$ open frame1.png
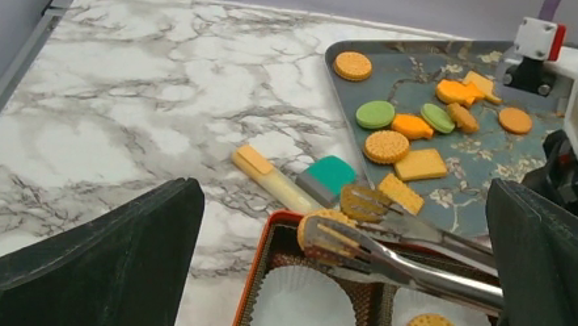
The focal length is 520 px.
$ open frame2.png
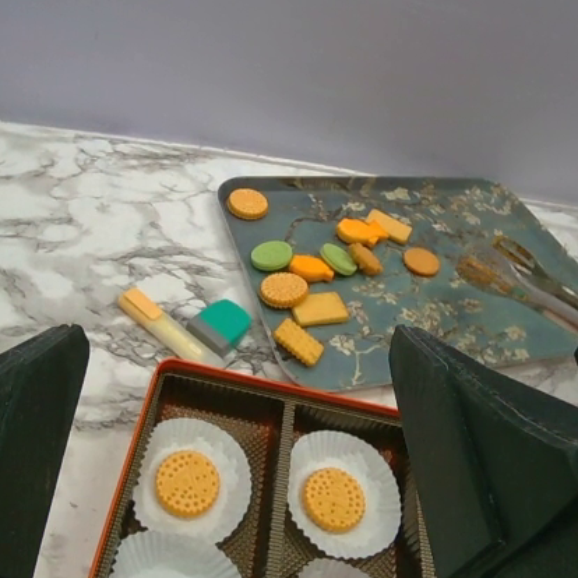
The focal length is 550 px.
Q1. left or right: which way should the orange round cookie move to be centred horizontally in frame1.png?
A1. left

